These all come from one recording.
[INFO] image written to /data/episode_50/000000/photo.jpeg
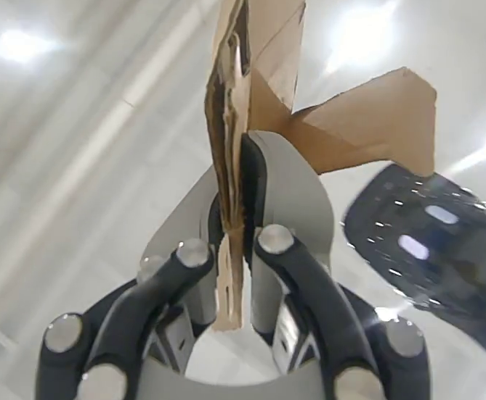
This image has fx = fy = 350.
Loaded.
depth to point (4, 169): 4.28 meters
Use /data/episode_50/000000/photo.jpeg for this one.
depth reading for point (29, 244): 4.49 meters
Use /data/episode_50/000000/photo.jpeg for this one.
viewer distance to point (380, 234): 0.48 meters
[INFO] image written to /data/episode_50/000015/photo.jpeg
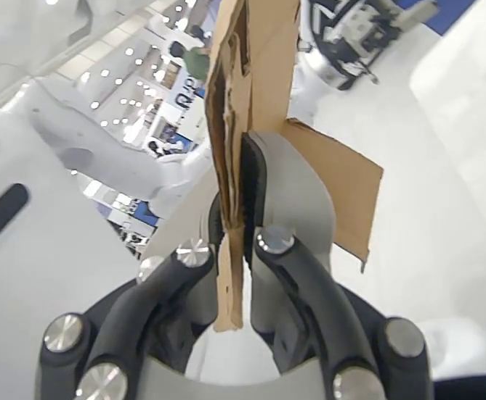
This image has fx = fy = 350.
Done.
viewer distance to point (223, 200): 0.11 meters
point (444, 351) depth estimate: 0.70 meters
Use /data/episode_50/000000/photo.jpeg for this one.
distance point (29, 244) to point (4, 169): 1.04 meters
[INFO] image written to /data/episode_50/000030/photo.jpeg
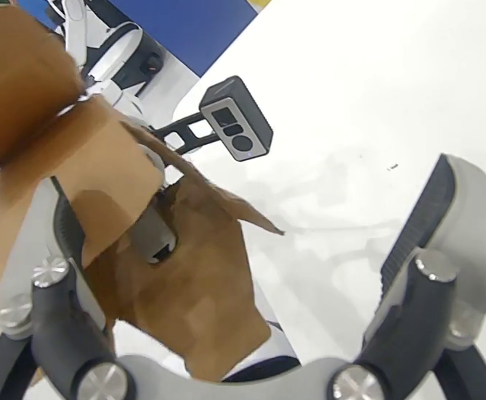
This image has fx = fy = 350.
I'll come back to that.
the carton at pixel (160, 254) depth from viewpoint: 0.19 meters
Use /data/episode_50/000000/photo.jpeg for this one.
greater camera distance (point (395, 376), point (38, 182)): Point (38, 182)
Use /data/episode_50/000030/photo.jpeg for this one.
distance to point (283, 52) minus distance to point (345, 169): 0.17 meters
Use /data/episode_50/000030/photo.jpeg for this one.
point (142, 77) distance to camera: 2.72 meters
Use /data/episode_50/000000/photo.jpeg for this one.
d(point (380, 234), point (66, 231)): 5.06 meters
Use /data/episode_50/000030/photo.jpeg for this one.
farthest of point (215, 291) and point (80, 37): Point (80, 37)
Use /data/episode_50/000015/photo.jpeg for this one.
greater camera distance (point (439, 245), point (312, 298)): Point (439, 245)
